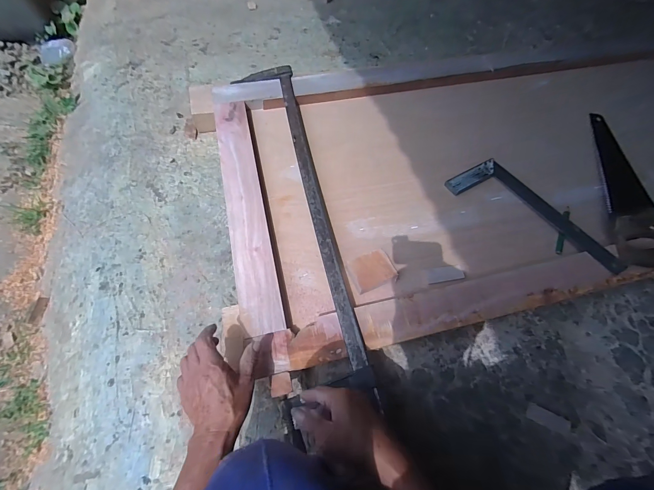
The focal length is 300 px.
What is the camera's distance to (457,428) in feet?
1.826

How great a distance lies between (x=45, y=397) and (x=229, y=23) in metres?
1.232

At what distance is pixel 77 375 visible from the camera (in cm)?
58.3

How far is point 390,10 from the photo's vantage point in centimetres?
118.8

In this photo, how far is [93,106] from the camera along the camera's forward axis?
2.918ft

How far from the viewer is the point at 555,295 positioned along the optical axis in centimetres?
56.8

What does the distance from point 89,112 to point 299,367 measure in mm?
966

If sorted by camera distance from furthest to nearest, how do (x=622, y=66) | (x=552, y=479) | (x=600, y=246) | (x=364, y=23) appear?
1. (x=364, y=23)
2. (x=622, y=66)
3. (x=600, y=246)
4. (x=552, y=479)

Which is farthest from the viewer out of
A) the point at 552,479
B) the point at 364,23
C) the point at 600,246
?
the point at 364,23

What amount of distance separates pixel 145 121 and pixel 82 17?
2.415 feet

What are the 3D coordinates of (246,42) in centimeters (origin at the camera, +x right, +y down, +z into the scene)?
(-27.7, -70.0, 104.3)

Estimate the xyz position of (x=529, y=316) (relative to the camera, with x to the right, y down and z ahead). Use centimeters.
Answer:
(43.8, 15.4, 65.4)

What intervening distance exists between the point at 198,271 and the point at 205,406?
33.7 centimetres

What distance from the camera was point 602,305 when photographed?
26.42 inches

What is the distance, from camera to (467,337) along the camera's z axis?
621 mm

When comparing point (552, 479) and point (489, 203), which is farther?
point (489, 203)

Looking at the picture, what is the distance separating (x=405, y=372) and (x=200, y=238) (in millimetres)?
530

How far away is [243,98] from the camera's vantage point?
2.592ft

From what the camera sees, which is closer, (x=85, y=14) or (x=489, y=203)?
(x=489, y=203)

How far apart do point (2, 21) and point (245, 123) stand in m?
1.209

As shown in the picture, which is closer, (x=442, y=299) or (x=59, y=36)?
(x=442, y=299)

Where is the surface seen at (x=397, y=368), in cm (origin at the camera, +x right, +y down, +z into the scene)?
(13.9, 24.4, 59.6)

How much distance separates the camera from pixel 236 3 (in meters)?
1.157
